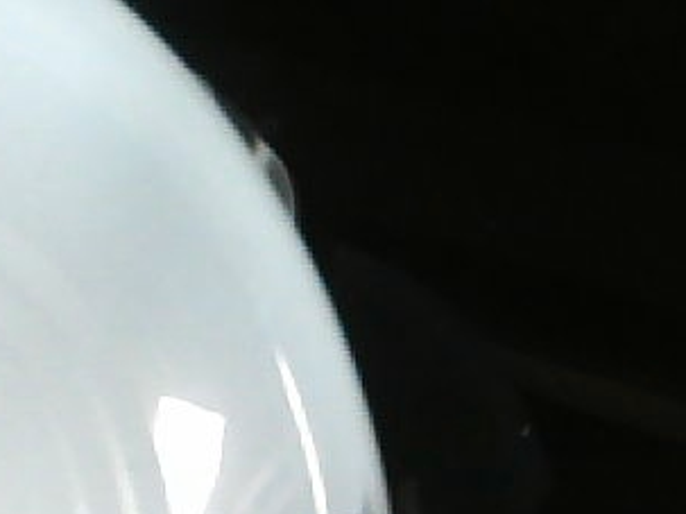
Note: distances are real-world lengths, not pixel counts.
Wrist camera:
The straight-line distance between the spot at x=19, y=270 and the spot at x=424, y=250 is nine centimetres.
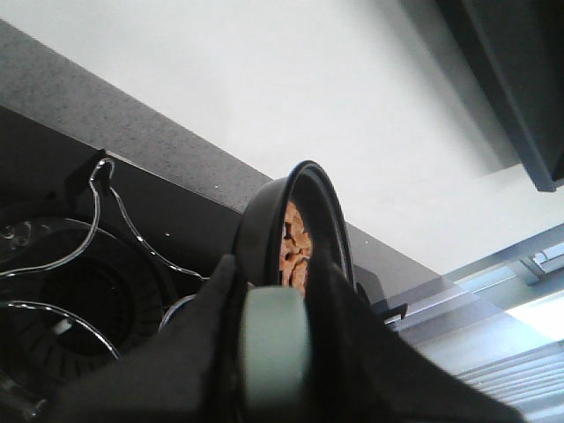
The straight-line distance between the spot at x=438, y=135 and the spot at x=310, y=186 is forty-seven centimetres.
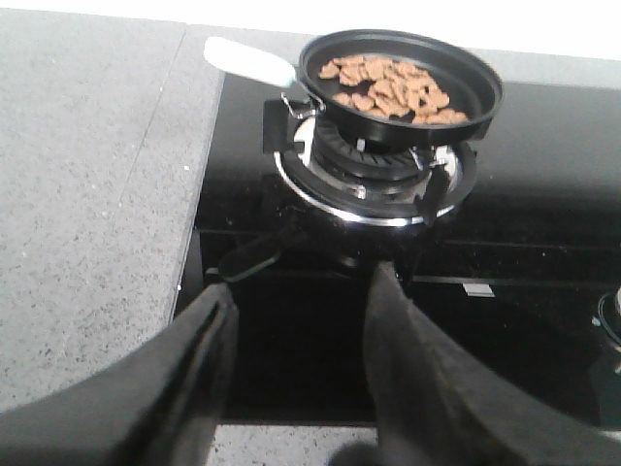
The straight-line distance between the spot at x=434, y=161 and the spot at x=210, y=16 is forty-two centimetres.
